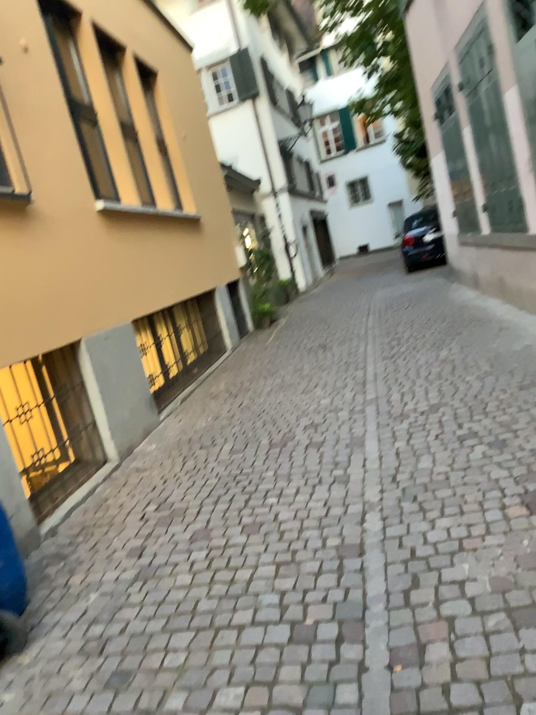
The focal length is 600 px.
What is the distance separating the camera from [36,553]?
324 cm

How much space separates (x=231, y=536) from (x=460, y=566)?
117 cm

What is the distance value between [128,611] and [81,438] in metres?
2.14

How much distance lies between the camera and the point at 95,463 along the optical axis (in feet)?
14.9

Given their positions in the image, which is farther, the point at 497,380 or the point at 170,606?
the point at 497,380

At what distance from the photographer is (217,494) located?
141 inches

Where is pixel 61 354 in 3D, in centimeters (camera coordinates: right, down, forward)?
(-149, 4, 433)

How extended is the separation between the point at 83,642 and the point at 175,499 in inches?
50.5

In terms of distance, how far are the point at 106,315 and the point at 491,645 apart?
382cm

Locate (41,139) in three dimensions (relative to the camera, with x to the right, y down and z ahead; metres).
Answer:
(-1.70, -1.59, 4.52)

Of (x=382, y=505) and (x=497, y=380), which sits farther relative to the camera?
(x=497, y=380)

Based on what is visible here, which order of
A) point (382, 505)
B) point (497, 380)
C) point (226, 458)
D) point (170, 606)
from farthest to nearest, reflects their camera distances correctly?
point (497, 380) → point (226, 458) → point (382, 505) → point (170, 606)

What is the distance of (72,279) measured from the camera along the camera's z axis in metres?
4.51

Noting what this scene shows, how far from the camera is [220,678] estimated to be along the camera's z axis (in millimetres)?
2021

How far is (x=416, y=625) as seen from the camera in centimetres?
207

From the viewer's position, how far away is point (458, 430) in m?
3.73

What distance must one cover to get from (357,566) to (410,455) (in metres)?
1.17

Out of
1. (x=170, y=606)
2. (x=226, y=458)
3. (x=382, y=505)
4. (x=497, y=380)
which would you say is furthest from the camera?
(x=497, y=380)

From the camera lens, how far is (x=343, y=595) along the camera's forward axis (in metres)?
2.35

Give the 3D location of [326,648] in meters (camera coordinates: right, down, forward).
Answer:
(0.21, 1.04, 2.07)

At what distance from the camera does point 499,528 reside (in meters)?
2.54

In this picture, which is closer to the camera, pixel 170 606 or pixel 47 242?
pixel 170 606

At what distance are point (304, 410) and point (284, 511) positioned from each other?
5.99 feet
